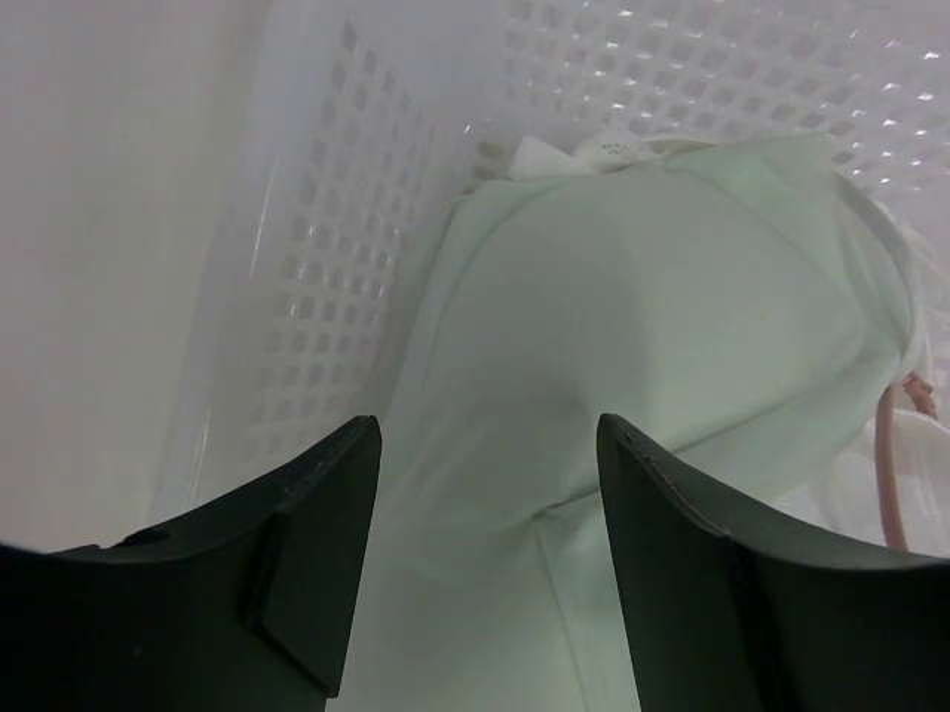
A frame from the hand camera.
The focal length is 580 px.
- Which way is the white perforated plastic basket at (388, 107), left or right of the gripper jaws?
- The white perforated plastic basket? left.
